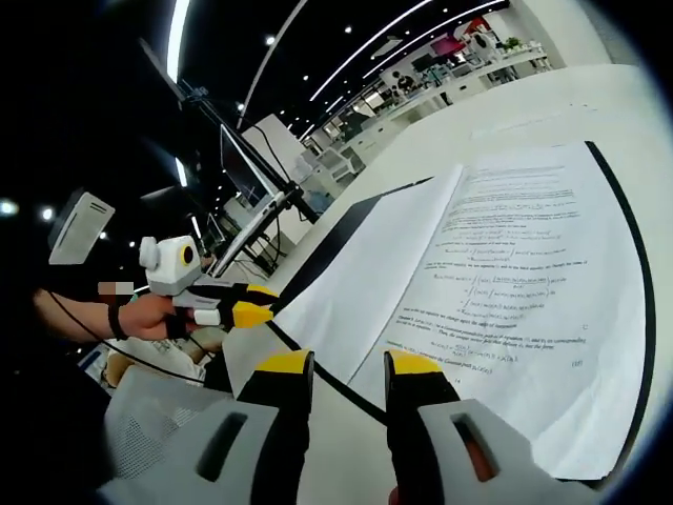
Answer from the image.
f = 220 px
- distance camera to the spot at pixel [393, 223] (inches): 11.6
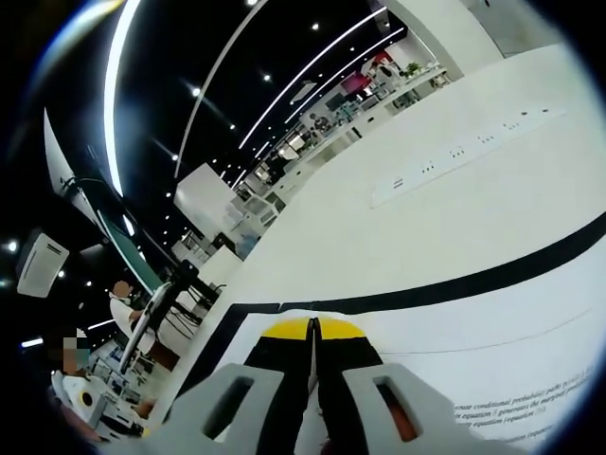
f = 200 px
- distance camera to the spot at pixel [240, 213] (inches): 140.9
